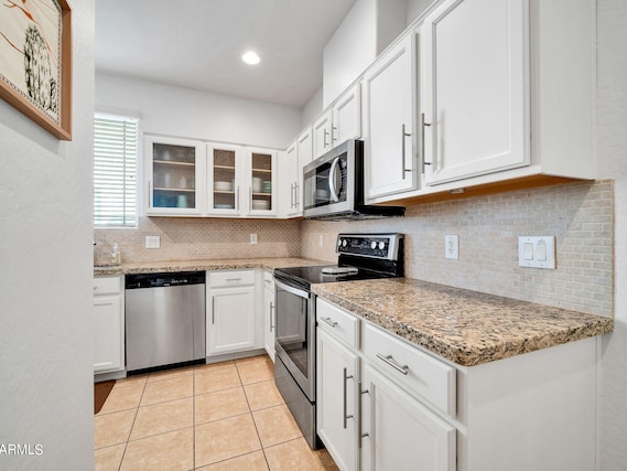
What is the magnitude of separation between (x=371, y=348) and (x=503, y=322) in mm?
432

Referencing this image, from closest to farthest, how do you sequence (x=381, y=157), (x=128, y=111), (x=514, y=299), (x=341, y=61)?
1. (x=514, y=299)
2. (x=381, y=157)
3. (x=341, y=61)
4. (x=128, y=111)

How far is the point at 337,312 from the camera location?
4.34ft

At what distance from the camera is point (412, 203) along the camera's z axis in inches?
63.9

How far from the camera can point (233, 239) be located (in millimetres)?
3243

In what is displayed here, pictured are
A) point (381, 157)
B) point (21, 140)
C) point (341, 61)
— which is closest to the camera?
point (21, 140)

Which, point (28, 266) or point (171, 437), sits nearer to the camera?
point (28, 266)

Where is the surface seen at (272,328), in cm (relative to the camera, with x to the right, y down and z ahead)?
(-34, 78, 251)

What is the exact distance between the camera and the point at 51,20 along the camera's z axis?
70 cm

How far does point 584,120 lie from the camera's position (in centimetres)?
93

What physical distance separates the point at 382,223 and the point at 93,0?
1.73 meters

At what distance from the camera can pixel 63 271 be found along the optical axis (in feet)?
2.54

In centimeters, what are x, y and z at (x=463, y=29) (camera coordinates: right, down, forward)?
(53, -72, 104)

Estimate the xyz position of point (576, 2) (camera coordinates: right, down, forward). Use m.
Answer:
(0.82, -0.72, 0.91)

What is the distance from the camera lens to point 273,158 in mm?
3119

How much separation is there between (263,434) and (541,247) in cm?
171

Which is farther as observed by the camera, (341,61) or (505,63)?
(341,61)

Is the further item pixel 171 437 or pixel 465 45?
pixel 171 437

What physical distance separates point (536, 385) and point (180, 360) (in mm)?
2553

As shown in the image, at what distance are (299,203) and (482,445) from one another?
7.35 feet

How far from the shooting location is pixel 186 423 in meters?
1.84

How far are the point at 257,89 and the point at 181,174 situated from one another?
1166mm

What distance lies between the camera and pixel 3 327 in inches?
21.1
